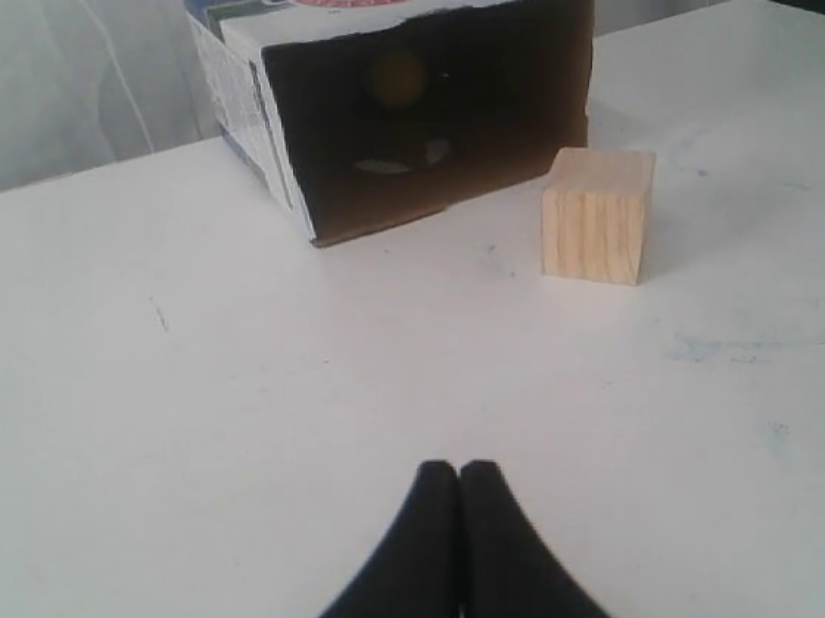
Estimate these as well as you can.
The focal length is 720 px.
What's the sideways correction so the jaws line up with the cube located at <598, 194>?
(A) right: 85 mm
(B) left: 85 mm
Answer: A
Distance, please: fingertips to the box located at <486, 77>.
(A) 170 mm
(B) 432 mm
(C) 107 mm
(D) 271 mm
Answer: B
The cube located at <598, 194>: how far in front of the fingers, along the direction the hand points?
(A) 1495 mm
(B) 887 mm
(C) 312 mm
(D) 526 mm
Answer: C
Determine, in the wrist camera frame, whether the TCP must shift up or down to point straight at the yellow tennis ball.
(A) up
(B) down
Answer: A
Tell me whether the jaws would still fall short of the yellow tennis ball once pushed 500 mm along their axis.
(A) Yes
(B) No
Answer: B
Should the hand be moved left or right to match up with the yellow tennis ball?
(A) left
(B) right
Answer: A
